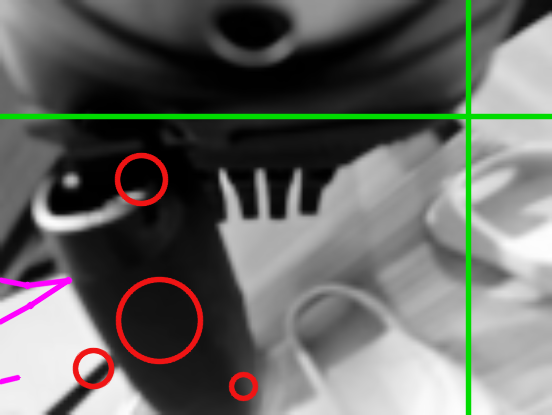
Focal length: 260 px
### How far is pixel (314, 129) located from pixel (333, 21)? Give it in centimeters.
2.0 centimetres

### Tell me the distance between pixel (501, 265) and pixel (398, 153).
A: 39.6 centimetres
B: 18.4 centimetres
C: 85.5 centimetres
B

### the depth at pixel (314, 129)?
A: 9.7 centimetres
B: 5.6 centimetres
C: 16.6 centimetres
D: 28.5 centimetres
B

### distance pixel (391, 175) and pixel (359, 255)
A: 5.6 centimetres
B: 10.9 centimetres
B

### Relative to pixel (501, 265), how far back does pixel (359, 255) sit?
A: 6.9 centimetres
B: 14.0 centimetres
B

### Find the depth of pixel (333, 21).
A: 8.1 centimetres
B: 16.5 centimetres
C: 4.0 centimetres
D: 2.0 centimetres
C

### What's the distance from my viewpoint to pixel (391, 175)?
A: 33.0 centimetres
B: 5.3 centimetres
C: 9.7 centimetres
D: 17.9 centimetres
A

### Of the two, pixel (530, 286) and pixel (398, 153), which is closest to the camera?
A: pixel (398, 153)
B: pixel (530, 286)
B

